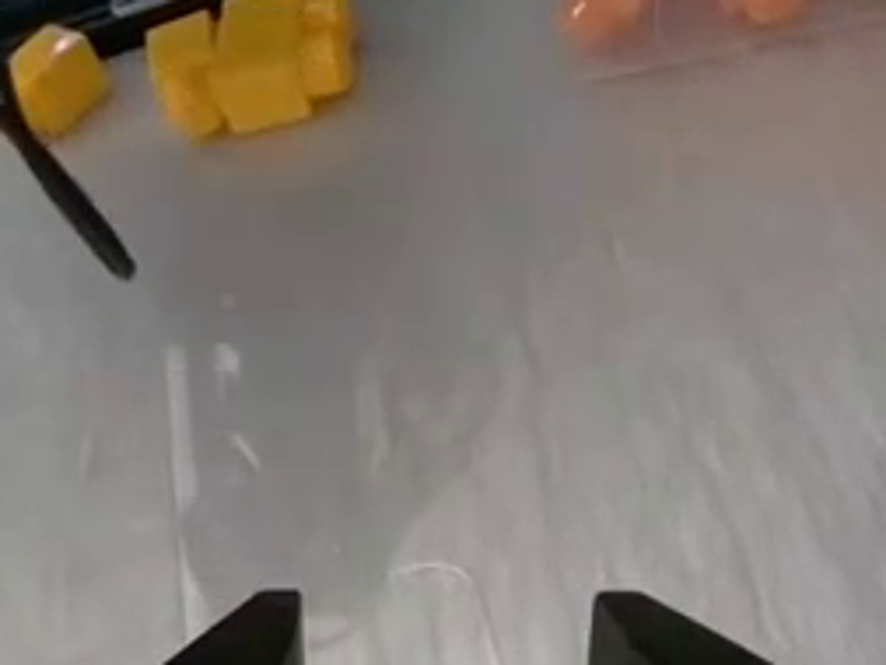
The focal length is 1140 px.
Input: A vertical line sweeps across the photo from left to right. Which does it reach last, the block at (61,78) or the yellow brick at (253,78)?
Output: the yellow brick
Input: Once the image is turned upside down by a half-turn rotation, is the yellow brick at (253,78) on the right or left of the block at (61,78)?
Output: left
